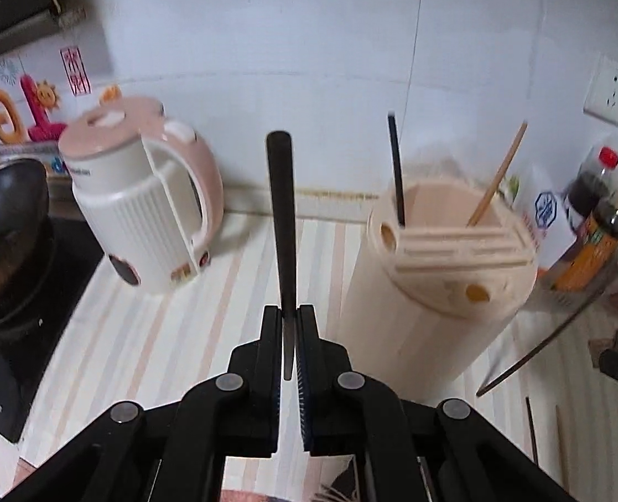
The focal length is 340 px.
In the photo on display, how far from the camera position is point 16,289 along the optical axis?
0.33m

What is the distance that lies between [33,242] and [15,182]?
180mm

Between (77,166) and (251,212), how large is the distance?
0.30m

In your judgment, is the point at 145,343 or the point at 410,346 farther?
the point at 145,343

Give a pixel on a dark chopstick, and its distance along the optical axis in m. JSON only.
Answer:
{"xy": [537, 348], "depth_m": 0.381}

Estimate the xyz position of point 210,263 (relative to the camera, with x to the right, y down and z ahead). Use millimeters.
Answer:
(-144, 19, 482)

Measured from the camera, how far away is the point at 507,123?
1.241 ft

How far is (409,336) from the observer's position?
0.24 metres

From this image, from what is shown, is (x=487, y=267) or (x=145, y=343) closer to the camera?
(x=487, y=267)

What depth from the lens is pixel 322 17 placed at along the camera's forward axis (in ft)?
1.02

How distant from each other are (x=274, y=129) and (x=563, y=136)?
427mm

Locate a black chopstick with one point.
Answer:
(281, 204)

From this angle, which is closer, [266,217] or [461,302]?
[461,302]

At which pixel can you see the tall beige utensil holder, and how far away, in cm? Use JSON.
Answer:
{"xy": [432, 293], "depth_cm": 21.2}

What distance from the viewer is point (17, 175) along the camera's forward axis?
1.342ft

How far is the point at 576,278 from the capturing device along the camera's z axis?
38.4cm

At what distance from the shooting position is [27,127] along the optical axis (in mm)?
447

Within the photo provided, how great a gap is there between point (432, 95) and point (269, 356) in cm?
39.4

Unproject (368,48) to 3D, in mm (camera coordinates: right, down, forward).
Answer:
(73, -230, 335)

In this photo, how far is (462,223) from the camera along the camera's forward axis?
284mm
